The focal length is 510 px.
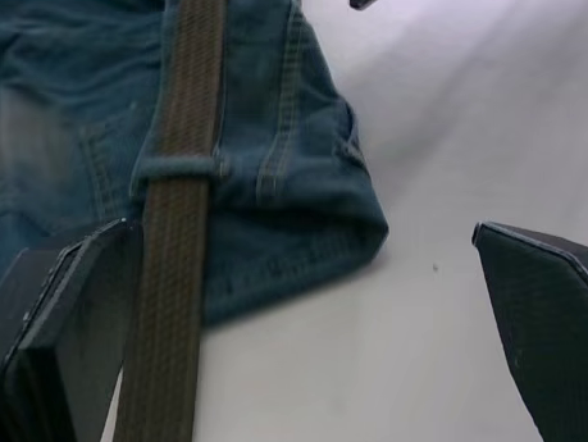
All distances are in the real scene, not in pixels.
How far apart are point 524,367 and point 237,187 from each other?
18.0 cm

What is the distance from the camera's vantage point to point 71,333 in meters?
0.063

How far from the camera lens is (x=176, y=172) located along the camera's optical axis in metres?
0.253

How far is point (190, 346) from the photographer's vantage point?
214 millimetres

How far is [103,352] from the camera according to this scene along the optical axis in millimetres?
75

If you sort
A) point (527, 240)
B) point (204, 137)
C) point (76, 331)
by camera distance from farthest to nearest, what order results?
point (204, 137) → point (527, 240) → point (76, 331)

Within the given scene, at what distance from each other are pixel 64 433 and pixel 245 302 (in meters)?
0.168

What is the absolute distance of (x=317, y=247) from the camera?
245mm

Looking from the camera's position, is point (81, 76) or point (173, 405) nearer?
point (173, 405)

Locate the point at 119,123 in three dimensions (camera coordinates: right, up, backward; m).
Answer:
(-0.110, 0.061, -0.312)

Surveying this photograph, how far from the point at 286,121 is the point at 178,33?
107 mm

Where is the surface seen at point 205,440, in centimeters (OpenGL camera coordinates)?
(-3.7, -9.2, -20.6)

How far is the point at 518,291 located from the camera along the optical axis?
3.54 inches

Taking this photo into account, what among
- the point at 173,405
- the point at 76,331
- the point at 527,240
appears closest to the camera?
the point at 76,331

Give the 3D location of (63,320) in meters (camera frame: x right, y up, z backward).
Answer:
(-0.029, -0.012, -0.061)

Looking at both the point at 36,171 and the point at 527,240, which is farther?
the point at 36,171

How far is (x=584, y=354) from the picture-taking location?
0.072 m

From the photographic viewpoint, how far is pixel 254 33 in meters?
0.319

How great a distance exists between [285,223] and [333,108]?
8.0 centimetres

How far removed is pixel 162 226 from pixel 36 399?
0.185 meters

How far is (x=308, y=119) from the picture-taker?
0.283 meters
